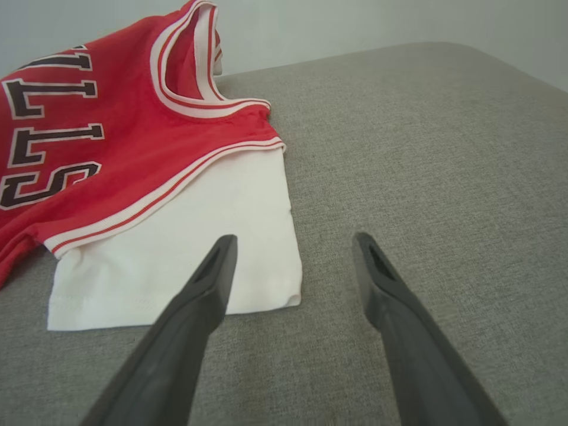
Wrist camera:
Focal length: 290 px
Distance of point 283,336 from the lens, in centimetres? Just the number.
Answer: 13.7
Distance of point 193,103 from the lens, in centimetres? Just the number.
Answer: 25.5
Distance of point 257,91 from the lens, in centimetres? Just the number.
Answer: 31.4
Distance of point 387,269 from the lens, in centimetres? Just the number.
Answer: 9.0
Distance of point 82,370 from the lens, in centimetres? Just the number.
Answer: 14.2
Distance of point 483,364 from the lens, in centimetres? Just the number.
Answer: 11.7
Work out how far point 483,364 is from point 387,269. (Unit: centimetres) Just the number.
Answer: 7.6
